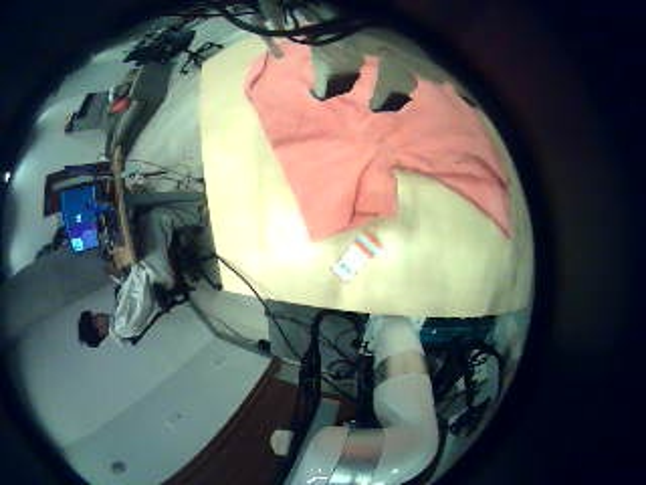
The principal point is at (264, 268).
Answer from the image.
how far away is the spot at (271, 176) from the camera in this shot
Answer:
9.8 inches
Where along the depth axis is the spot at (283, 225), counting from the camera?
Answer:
10.7 inches
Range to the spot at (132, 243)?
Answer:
26.5 inches
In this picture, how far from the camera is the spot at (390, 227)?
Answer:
7.3 inches
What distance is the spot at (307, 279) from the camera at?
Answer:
11.2 inches
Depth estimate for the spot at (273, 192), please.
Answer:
10.2 inches
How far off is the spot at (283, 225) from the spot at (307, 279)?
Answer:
4.5 inches
